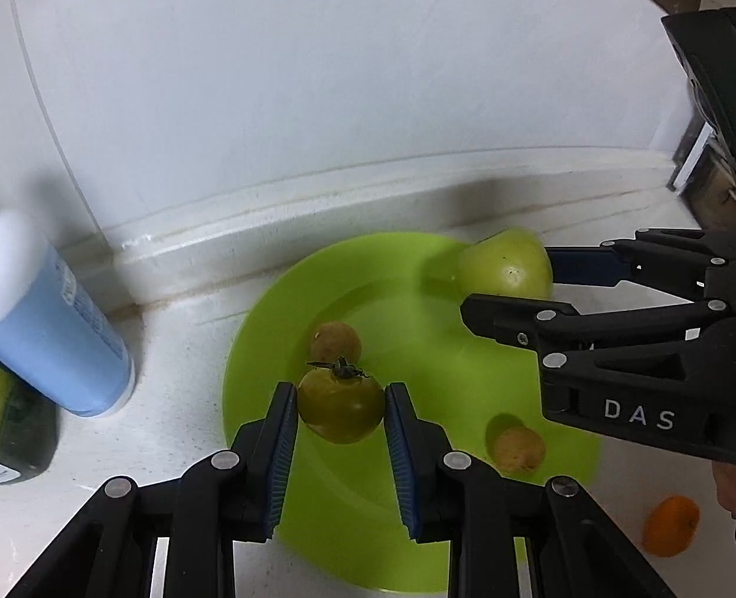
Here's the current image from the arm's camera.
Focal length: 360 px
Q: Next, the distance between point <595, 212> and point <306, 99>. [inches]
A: approx. 12.8 inches
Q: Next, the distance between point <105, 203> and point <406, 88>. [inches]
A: approx. 7.5 inches
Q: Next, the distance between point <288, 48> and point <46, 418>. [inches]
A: approx. 10.0 inches
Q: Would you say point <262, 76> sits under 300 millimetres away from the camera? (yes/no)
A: yes
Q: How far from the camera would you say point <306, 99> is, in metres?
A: approx. 0.174 metres
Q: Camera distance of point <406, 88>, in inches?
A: approx. 7.5 inches
